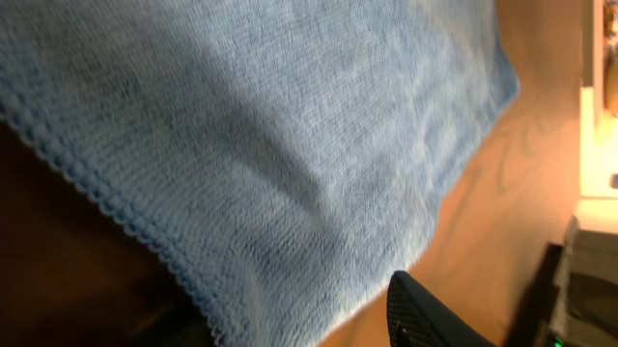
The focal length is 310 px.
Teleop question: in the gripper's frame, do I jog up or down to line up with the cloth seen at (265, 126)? Go up.
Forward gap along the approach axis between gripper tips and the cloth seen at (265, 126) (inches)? 1.0in more.
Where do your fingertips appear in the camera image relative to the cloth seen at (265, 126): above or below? The fingertips appear below the cloth seen at (265, 126) in the camera image.
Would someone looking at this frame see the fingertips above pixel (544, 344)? Yes.
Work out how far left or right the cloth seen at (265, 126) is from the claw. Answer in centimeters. It's 1.4cm to the left.
